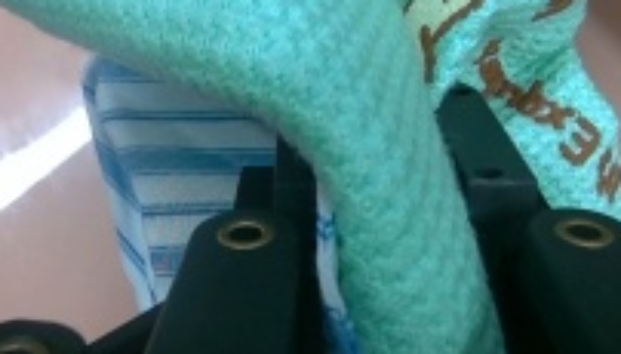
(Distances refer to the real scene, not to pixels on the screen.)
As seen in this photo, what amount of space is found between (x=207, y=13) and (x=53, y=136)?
10.3cm

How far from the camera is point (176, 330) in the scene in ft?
0.207

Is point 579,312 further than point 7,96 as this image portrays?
No

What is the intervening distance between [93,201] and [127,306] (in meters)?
0.026

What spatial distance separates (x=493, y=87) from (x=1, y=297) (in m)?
0.121

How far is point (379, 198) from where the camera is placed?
7.2cm

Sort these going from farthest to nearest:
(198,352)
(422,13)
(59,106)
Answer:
(59,106), (422,13), (198,352)

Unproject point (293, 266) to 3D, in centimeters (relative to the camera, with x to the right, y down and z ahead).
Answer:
(-0.2, 0.9, 7.2)

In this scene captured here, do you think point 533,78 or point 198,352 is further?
point 533,78

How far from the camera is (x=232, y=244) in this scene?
76 millimetres

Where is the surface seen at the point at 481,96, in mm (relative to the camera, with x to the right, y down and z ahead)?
(27, -12, 103)

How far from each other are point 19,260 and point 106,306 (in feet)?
0.076

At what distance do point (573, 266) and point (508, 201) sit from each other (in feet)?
0.052

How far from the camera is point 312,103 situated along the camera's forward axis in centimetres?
7.2

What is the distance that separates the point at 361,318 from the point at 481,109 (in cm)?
4.2

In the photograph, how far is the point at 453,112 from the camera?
99 mm

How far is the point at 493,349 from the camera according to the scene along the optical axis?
2.93 inches

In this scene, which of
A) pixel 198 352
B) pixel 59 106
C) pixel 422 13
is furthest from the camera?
pixel 59 106

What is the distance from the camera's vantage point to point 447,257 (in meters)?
0.074

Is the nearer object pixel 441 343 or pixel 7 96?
pixel 441 343

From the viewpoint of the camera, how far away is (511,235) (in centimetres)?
8.4

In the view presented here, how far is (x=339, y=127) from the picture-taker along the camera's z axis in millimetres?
72

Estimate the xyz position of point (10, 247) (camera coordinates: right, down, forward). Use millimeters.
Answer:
(-70, 16, 160)
